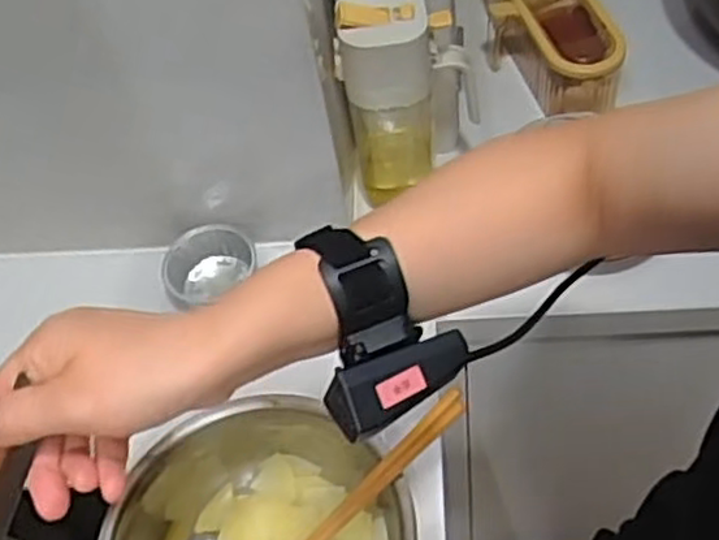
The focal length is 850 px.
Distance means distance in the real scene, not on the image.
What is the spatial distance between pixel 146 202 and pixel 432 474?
33.4cm

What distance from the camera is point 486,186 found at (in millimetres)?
398

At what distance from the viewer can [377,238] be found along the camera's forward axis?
15.68 inches

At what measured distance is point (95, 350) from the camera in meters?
0.378

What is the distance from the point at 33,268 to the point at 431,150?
0.381 m

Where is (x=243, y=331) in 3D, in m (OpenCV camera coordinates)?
(-0.051, 0.027, 0.384)

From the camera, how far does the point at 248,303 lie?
387 mm

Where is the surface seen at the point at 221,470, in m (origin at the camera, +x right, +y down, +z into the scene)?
(-0.099, 0.145, 0.633)

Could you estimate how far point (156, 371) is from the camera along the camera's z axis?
37.6 cm

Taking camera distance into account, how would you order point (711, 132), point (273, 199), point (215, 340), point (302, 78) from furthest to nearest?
point (273, 199) → point (302, 78) → point (215, 340) → point (711, 132)

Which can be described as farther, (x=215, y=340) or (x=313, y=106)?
(x=313, y=106)

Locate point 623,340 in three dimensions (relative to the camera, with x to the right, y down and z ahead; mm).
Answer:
(235, 63, 748)

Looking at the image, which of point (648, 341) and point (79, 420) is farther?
point (648, 341)

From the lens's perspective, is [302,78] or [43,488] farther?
[302,78]

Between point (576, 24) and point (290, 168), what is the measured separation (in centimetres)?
33.0

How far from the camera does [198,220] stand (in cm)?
76.0

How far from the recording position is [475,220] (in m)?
0.402

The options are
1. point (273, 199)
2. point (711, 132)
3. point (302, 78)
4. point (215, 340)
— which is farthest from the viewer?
point (273, 199)

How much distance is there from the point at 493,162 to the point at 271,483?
1.095ft

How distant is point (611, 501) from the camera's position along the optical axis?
109.8 centimetres

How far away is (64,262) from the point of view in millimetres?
796

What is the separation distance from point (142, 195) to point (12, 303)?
162 mm
